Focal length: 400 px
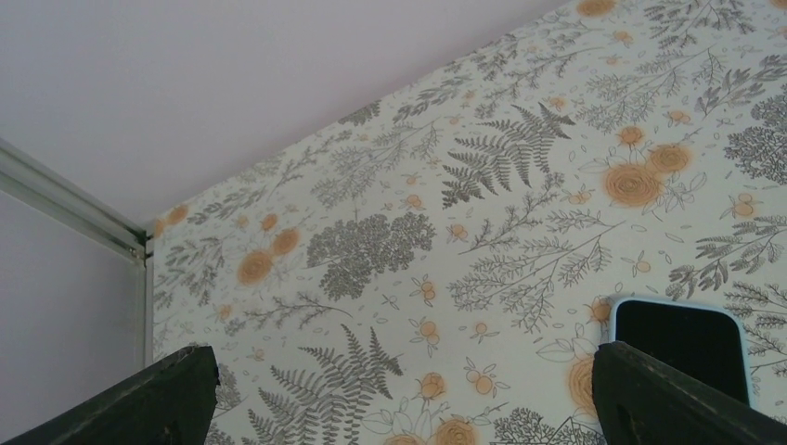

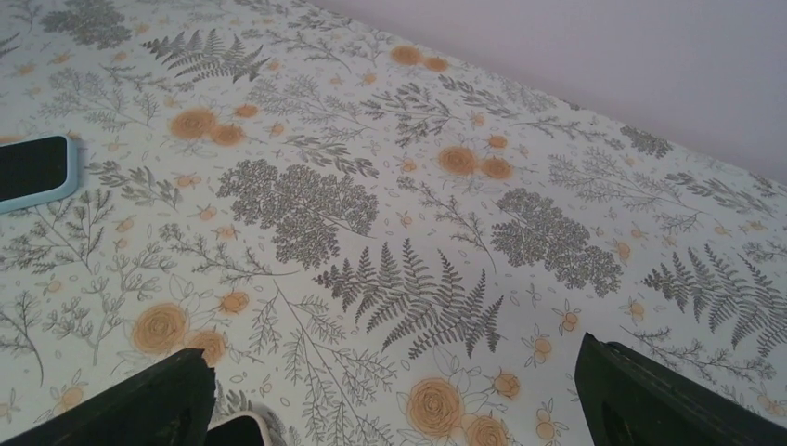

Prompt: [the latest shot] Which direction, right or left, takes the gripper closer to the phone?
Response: left

